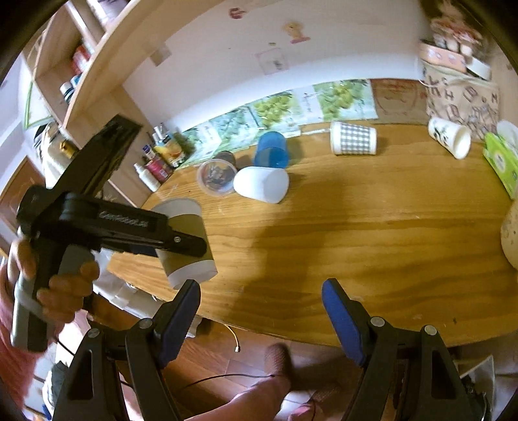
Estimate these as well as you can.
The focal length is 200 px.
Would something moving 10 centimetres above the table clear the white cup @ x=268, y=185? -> yes
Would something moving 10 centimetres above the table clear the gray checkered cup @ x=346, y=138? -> yes
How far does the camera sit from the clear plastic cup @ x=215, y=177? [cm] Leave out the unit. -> 43.7
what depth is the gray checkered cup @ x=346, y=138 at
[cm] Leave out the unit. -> 31.5
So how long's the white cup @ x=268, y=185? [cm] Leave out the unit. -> 10.0
